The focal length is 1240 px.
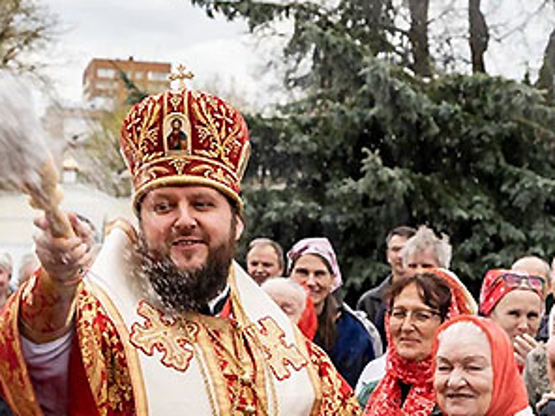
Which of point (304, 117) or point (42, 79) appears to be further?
point (304, 117)

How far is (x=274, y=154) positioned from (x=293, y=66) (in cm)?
159

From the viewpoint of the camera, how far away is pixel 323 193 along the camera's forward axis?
17.0 meters

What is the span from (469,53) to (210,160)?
16.7 meters

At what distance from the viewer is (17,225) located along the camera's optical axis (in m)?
20.7

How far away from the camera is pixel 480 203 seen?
16690 millimetres

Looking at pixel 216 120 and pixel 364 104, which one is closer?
pixel 216 120

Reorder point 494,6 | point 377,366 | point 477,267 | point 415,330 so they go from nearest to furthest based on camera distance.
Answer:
point 415,330 < point 377,366 < point 477,267 < point 494,6

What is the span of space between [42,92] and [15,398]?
93 cm

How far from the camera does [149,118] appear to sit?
3686 millimetres

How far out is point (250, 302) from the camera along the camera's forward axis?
151 inches

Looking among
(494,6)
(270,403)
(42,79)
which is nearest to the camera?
(42,79)

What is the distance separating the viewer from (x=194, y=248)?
3581 mm

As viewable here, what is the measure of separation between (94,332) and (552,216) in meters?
14.3

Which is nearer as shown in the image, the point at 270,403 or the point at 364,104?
the point at 270,403

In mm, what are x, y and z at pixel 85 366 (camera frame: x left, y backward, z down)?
(517, -3329, 427)

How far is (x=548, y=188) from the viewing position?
1657 cm

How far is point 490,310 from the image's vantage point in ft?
21.6

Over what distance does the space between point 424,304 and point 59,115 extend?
2.71 metres

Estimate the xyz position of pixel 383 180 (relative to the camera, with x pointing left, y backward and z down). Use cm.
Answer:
(-138, -1624, -35)

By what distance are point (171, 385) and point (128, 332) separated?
189 millimetres

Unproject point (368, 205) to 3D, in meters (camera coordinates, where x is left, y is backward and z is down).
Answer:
(-1.21, -16.60, -0.04)

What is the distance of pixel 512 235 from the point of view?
16.5 m
